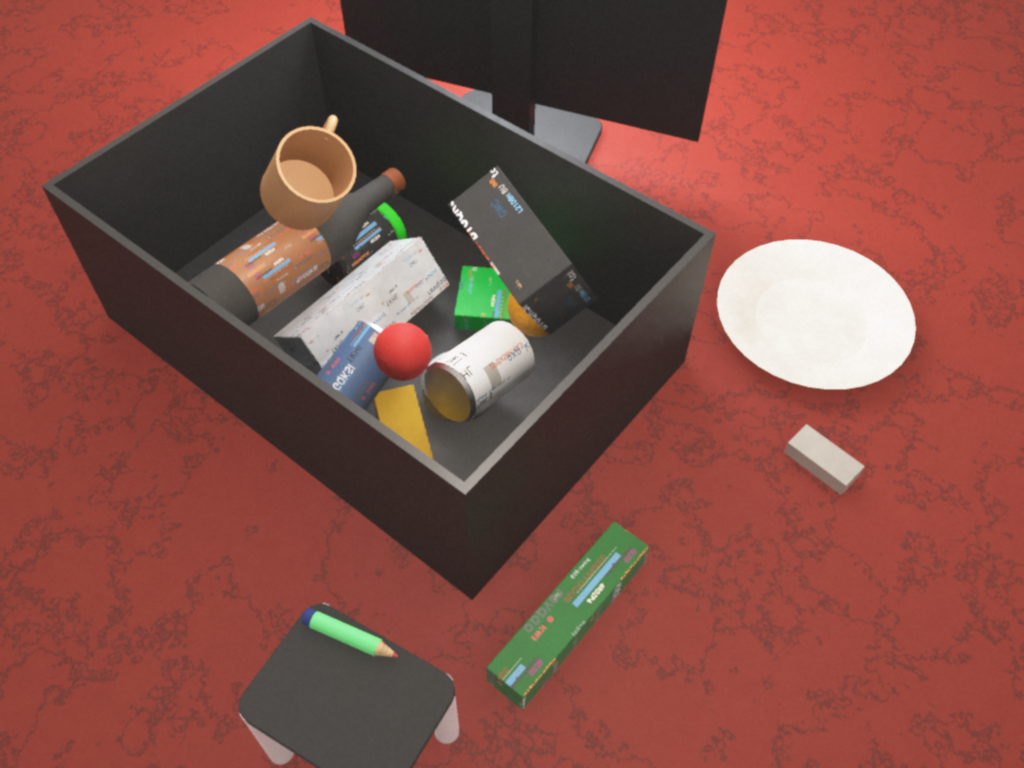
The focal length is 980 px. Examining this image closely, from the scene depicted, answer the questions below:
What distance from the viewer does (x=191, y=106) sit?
1148 millimetres

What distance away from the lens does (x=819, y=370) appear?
3.863ft

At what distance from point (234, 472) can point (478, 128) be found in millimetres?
485

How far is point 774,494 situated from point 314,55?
2.603ft

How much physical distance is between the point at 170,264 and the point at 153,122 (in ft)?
0.67

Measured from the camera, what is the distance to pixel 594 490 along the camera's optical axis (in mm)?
1088

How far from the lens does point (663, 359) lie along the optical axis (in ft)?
3.65

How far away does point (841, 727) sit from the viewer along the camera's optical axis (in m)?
0.94

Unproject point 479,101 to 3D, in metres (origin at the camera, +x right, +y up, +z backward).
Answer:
(-0.049, 0.423, -1.469)

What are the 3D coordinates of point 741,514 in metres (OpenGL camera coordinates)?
(0.251, -0.143, -1.072)

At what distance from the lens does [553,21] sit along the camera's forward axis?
4.091 ft

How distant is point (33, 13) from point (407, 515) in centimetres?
119.3

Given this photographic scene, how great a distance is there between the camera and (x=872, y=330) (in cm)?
121.8

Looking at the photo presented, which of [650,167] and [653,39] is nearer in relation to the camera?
[653,39]

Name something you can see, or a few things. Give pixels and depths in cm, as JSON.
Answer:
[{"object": "monitor", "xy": [558, 59], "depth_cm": 128.9}, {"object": "box", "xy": [365, 297], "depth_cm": 113.4}]

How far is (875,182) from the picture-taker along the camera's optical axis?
1.38 m

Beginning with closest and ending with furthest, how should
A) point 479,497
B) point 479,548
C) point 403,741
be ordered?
point 403,741
point 479,497
point 479,548

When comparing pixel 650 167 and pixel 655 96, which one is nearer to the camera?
pixel 655 96
